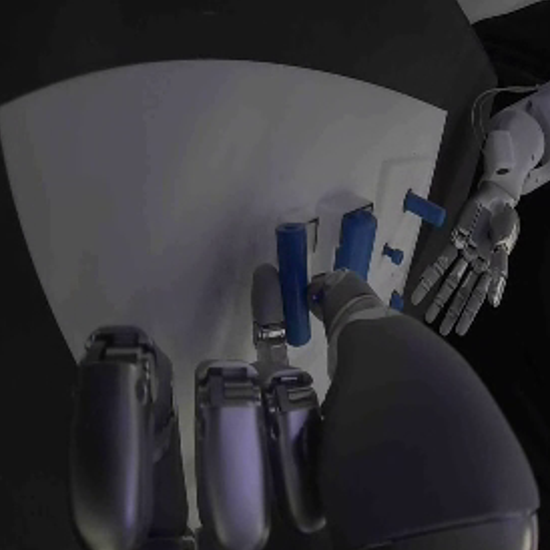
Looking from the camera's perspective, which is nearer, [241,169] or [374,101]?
[241,169]

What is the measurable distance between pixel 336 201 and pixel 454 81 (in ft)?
0.942

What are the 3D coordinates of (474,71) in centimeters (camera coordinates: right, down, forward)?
(32.1, -30.6, 34.6)

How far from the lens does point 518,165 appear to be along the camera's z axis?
28.0 centimetres

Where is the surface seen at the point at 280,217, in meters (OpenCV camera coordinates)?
(0.003, -0.030, 0.177)

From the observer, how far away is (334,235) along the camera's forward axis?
0.728 ft

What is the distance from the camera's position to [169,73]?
10.4cm

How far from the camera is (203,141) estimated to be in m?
0.128

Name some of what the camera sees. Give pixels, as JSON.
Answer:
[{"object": "block", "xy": [292, 284]}]

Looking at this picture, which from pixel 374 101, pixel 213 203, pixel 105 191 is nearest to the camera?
pixel 105 191

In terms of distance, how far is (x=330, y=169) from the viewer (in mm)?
193

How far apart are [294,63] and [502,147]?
1.098ft

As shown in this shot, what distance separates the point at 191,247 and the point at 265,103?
0.240 ft

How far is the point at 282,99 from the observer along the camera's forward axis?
0.485 ft

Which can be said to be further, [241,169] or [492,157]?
[492,157]

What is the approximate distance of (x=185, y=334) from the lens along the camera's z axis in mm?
153

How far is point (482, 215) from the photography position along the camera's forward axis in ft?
1.030

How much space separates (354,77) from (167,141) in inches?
5.40
